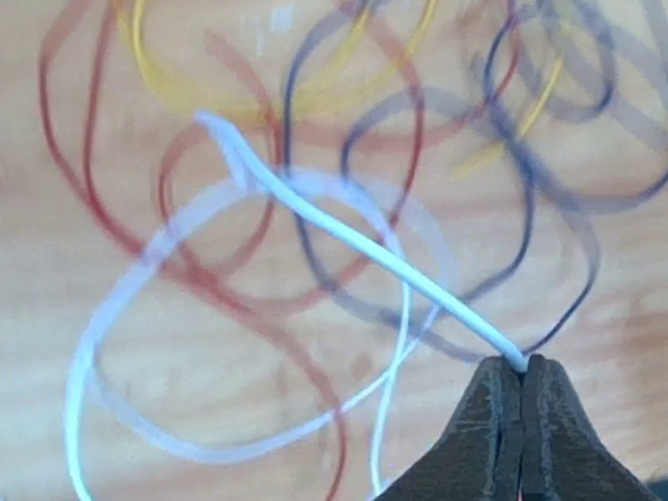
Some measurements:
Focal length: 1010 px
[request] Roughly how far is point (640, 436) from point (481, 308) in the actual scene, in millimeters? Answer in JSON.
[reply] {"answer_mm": 88}
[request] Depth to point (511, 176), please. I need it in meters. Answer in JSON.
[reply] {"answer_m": 0.410}
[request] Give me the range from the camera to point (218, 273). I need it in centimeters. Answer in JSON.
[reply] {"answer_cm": 39.8}
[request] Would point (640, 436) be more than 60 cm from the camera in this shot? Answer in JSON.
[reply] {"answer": false}
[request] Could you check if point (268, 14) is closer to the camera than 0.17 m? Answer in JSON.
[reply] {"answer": false}
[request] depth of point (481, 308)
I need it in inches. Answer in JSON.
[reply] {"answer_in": 16.0}
